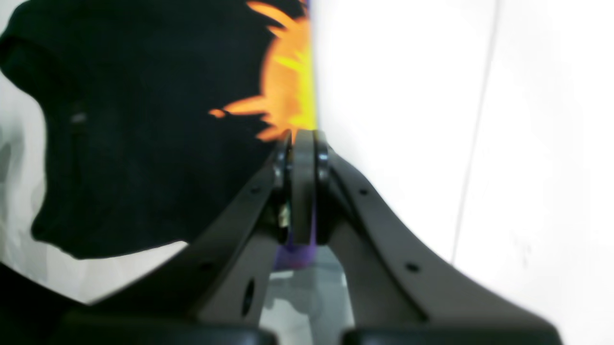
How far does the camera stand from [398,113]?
0.529ft

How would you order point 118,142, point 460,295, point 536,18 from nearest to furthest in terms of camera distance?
point 460,295, point 536,18, point 118,142

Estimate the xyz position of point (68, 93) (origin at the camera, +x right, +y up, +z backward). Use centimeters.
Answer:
(-19.7, 6.6, -21.4)

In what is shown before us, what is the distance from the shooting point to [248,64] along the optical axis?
6.66 inches

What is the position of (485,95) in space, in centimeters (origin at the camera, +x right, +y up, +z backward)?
(10.1, 4.4, -14.9)

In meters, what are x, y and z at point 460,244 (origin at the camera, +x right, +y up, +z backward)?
(0.092, -0.043, -0.157)

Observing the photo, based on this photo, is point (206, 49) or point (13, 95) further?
point (13, 95)

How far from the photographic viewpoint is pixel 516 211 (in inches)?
5.85

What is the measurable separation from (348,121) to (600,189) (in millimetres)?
141

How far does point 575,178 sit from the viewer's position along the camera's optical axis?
0.141m

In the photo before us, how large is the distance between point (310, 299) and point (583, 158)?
0.182 m

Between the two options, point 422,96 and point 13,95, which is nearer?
point 422,96

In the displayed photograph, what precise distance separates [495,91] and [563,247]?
0.095 metres

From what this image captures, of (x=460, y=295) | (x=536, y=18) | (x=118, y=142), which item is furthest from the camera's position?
(x=118, y=142)

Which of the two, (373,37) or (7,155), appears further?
(7,155)

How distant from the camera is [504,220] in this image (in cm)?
15.0

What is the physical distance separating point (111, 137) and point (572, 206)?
31.8cm

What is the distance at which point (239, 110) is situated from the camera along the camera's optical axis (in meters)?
0.173

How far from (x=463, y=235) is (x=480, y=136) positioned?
0.195 ft

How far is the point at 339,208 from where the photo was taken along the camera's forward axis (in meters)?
0.084

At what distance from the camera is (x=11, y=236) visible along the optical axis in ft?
0.889

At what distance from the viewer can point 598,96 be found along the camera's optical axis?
135 millimetres

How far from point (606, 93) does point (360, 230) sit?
16.6 centimetres
